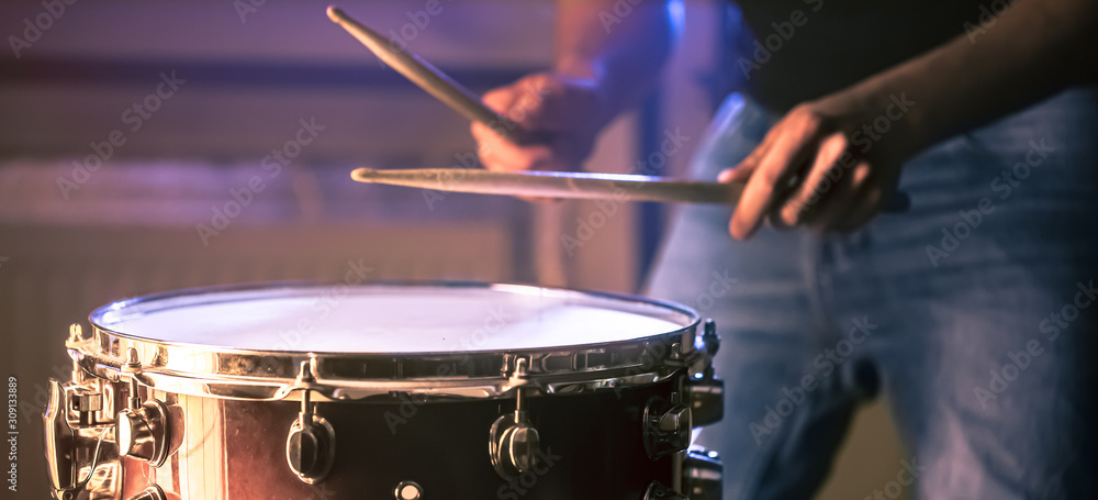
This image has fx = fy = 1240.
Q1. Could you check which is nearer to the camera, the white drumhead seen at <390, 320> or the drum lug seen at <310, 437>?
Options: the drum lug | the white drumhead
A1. the drum lug

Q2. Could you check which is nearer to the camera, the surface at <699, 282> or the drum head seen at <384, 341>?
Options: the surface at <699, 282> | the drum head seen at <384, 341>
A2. the drum head seen at <384, 341>

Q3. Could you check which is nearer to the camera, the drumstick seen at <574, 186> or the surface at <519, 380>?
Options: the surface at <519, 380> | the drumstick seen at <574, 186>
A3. the surface at <519, 380>

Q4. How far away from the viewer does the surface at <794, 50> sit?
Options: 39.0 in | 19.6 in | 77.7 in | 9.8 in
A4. 39.0 in

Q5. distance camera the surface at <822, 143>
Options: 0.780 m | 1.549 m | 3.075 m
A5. 0.780 m

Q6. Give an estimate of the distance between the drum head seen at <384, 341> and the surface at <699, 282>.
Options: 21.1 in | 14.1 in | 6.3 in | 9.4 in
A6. 14.1 in

